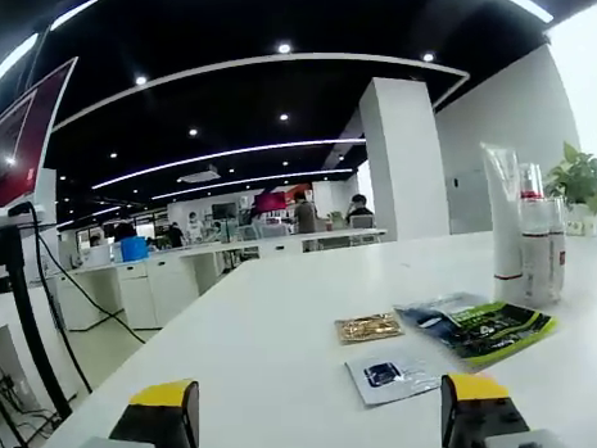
Question: What is the true 3D distance from point <262, 91> to point <150, 84>?
Answer: approx. 5.0 ft

Question: Which is closer to where the photo was taken from, point <388, 154> or point <262, 422>?
Answer: point <262, 422>

Question: Identify whichever of point <266, 389> and point <150, 84> lies farther from the camera.
Answer: point <150, 84>

